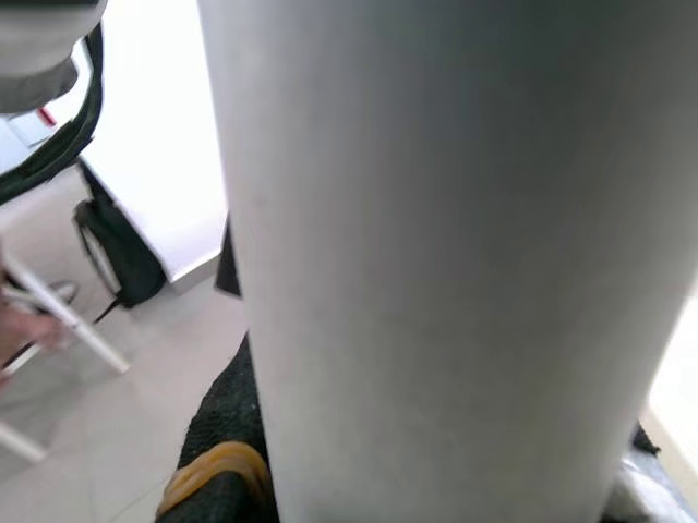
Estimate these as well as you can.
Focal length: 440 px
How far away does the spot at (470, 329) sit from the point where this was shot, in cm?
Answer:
4.7 cm
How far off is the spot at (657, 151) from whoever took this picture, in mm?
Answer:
42 mm
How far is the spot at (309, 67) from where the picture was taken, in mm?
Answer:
43 mm
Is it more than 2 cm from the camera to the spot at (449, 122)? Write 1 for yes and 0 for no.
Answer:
1
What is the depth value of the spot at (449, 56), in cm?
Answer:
3.9 cm
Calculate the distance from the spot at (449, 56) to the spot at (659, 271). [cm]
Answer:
3.3 cm
